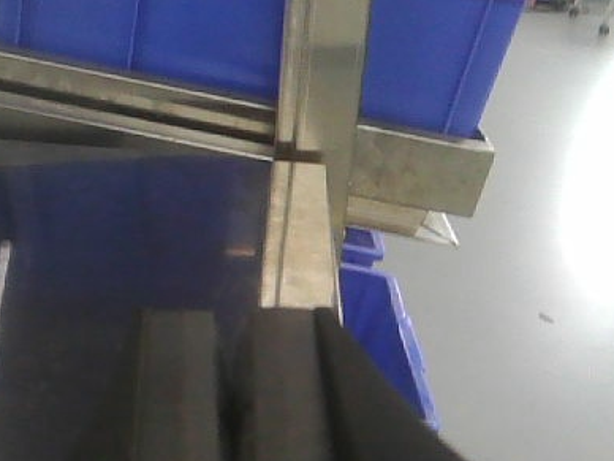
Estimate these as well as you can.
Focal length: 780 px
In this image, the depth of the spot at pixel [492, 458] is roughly 1448 mm.
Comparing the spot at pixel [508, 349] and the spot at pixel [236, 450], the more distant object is the spot at pixel [508, 349].
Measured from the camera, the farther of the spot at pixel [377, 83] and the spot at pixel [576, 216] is the spot at pixel [576, 216].
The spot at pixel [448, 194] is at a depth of 676 mm.
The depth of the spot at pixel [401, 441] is 87 mm.
